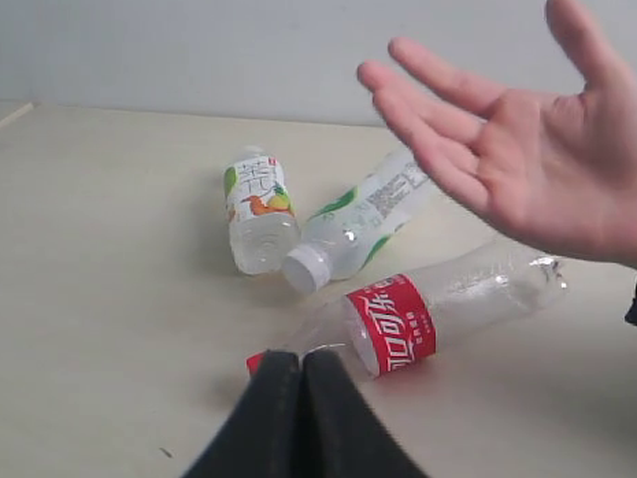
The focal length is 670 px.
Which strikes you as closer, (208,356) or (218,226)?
(208,356)

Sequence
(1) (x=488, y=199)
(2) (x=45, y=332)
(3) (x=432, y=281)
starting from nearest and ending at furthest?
(1) (x=488, y=199), (3) (x=432, y=281), (2) (x=45, y=332)

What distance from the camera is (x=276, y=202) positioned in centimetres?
58.9

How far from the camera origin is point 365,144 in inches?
30.55

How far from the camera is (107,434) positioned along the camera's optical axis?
0.509 meters

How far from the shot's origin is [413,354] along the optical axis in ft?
1.567

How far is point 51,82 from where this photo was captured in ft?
3.321

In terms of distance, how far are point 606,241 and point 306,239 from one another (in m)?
0.294

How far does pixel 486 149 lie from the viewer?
339 millimetres

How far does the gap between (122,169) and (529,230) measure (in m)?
0.623

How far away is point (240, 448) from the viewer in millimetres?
84

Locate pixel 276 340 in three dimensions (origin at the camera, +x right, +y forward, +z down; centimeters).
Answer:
(-3.5, 55.6, 8.3)

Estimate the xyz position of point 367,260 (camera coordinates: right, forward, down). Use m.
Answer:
(0.042, 0.580, 0.019)

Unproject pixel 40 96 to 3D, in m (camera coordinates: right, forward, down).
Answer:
(-0.437, 1.045, -0.224)

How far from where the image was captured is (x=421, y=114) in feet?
1.112

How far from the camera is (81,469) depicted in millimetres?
488

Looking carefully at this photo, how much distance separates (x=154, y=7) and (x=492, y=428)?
2.130ft

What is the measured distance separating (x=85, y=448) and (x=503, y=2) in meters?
0.544

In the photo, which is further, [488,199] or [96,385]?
[96,385]

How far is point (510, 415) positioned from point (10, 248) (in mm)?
555

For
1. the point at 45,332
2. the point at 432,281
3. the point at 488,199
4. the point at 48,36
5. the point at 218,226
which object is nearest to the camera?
the point at 488,199

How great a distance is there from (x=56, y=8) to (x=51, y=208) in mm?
304

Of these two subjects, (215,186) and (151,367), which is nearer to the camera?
(151,367)
